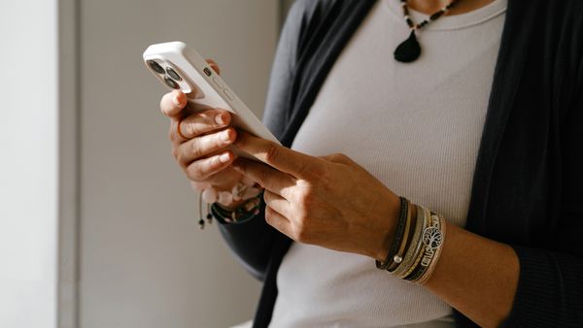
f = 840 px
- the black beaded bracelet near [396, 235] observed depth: 64.7 cm
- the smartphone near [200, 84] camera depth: 61.2 cm
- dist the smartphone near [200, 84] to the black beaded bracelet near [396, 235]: 18.9 cm
